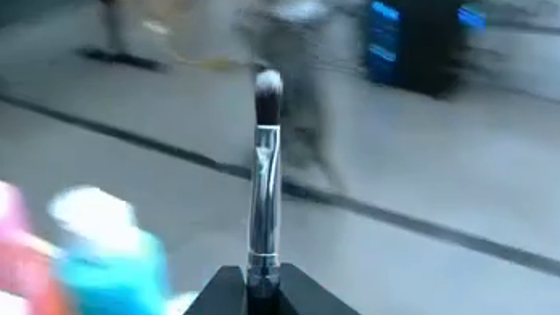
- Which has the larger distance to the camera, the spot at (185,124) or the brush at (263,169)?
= spot at (185,124)
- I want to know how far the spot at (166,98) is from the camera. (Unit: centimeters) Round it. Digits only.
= 265
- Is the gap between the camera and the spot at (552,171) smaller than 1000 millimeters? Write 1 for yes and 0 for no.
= 0
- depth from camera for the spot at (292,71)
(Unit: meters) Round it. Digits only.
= 1.77
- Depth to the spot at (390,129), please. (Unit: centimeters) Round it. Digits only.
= 235
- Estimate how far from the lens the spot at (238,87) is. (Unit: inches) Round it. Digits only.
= 108
